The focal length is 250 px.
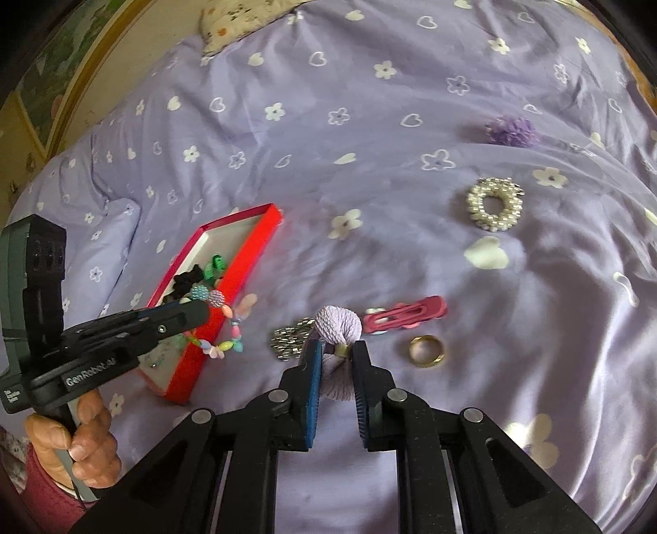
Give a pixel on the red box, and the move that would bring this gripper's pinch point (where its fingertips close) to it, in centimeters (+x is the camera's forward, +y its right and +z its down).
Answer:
[246,263], offset (16.8, -10.8, -6.0)

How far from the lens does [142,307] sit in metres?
0.402

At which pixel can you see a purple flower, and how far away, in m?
[511,131], 0.222 m

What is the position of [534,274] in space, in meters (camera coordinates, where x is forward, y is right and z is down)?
(0.146, 0.151, -0.006)

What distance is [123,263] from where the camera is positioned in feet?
1.946

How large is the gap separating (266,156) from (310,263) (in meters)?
0.343

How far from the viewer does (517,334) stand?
0.412 feet

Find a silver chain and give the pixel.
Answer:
(289, 336)

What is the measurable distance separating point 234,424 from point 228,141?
59.0cm

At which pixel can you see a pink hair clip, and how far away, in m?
(405, 314), 0.174 m

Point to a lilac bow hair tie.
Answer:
(338, 328)

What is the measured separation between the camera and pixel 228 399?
0.191m

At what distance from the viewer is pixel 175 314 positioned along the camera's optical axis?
141 millimetres

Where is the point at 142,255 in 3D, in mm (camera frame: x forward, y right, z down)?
(555, -532, -75)

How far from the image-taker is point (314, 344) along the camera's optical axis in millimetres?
114

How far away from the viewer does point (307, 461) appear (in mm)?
127

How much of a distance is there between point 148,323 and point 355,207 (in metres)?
0.235

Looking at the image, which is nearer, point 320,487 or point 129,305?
point 320,487

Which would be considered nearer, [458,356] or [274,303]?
[458,356]

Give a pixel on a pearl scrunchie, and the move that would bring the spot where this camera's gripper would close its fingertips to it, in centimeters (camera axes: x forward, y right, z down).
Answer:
[495, 203], offset (6.7, 15.2, -11.0)

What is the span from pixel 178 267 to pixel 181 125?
0.369m

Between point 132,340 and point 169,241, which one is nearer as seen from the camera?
point 132,340

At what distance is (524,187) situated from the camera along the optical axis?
192 mm
